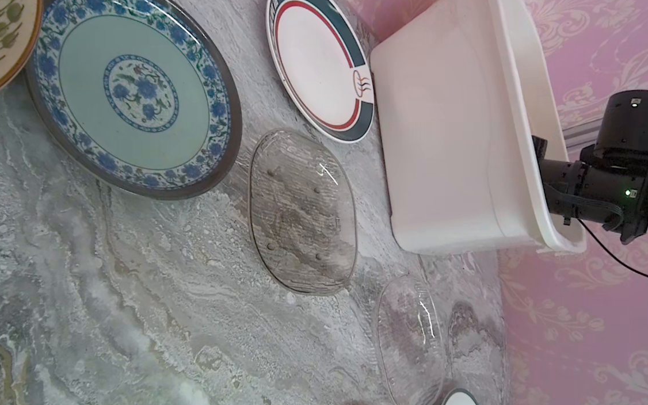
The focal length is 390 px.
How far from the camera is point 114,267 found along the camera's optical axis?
238 mm

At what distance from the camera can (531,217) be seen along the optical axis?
41.7 centimetres

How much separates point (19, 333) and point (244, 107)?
9.26 inches

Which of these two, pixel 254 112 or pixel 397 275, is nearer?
pixel 254 112

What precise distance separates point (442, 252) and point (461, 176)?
0.106 m

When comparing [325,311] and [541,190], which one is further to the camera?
[541,190]

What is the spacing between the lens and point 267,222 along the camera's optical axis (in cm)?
34.6

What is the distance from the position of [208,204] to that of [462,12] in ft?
1.191

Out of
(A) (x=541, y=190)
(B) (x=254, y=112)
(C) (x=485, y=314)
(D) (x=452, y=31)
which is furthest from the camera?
(C) (x=485, y=314)

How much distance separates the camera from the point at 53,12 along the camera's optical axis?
9.30 inches

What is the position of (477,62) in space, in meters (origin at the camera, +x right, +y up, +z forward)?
(0.170, 0.144, 0.445)

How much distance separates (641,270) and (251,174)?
74.0 centimetres

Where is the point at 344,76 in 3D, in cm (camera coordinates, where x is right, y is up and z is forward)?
(2.4, 14.6, 49.3)

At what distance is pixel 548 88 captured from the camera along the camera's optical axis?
0.588 m

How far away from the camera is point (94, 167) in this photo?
229 mm

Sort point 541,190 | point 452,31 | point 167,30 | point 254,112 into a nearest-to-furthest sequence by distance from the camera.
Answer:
point 167,30
point 254,112
point 541,190
point 452,31

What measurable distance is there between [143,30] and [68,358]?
216 mm

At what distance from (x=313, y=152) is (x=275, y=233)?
103 mm

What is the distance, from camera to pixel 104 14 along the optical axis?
0.268 metres

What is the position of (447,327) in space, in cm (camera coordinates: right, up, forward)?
(18.0, -17.2, 56.7)

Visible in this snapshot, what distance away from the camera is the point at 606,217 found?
0.409 metres

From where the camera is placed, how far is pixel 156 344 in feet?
0.811

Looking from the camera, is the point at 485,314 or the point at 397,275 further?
the point at 485,314
